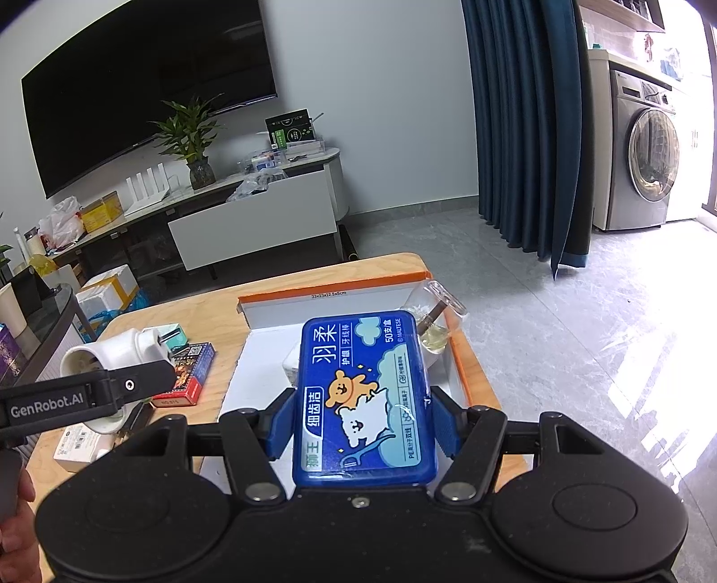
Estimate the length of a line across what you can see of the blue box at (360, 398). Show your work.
True span ≈ 5.2 cm
Endpoints: (296, 401), (430, 396)
Apparent span = sqrt((430 - 296)^2 + (401 - 396)^2) = 134 px
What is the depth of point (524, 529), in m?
0.042
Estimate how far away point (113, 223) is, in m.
1.181
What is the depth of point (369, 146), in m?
1.439
